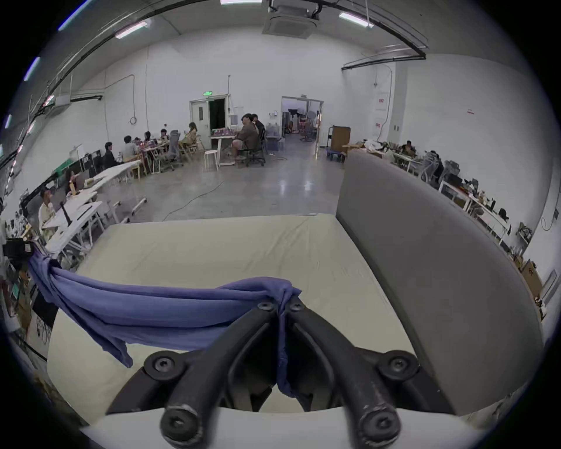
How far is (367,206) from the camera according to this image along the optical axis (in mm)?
810

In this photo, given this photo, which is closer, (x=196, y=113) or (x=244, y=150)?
(x=244, y=150)

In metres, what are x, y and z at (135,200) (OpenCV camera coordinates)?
(-2.807, -0.476, 2.392)

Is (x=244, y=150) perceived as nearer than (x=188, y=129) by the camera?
Yes

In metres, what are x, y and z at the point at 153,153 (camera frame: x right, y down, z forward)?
(-3.543, -1.976, 3.480)

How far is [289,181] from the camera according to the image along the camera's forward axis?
3133 millimetres

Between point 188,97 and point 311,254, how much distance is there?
23.161 ft

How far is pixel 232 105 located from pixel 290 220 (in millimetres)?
6144

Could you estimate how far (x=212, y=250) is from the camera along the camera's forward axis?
853 mm

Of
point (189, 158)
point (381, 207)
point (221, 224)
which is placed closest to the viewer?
point (381, 207)

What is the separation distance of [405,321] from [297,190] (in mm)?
2558

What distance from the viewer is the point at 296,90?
16.417 ft

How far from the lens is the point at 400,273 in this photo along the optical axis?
569mm

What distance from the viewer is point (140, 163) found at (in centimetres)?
338.4

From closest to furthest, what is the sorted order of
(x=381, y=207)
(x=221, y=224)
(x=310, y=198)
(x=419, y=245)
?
1. (x=419, y=245)
2. (x=381, y=207)
3. (x=221, y=224)
4. (x=310, y=198)

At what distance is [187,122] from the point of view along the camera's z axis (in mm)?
4949

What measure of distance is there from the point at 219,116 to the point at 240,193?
4.690 meters

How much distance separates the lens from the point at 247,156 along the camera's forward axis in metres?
3.923

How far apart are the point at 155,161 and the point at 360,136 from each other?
8.087 meters

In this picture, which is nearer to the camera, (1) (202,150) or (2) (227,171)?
(2) (227,171)

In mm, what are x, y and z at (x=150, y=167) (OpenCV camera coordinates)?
(-3825, -1691, 3705)

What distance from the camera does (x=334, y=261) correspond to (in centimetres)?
82.6

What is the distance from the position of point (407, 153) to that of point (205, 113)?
7063 mm
